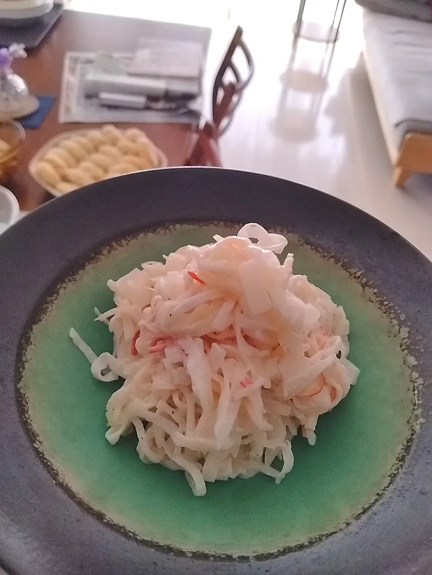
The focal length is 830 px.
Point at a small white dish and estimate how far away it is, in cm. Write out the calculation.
Position in the image: (68, 136)
Opposite edges: (30, 160), (161, 150)
Size in pixels = √((161 − 30)² + (160 − 150)²) = 131 px
Physical size ≈ 19.0 cm
Depth = focal length × physical size / size in pixels = 830 × 19.0 / 131 = 120.4 cm
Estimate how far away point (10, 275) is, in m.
0.930
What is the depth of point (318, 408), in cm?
92.7
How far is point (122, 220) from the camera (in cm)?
101.4
